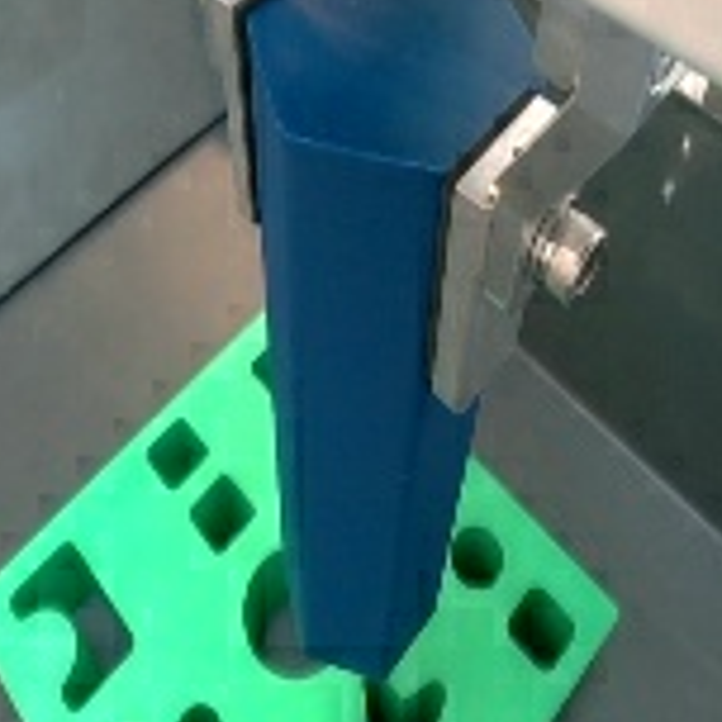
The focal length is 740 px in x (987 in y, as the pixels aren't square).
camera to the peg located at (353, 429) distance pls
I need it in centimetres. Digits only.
15.0
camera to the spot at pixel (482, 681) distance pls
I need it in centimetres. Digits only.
33.5
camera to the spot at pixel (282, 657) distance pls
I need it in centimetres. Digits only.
38.2
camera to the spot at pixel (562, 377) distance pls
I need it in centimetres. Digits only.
46.4
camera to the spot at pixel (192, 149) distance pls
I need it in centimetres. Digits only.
56.4
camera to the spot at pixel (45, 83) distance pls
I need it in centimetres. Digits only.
50.4
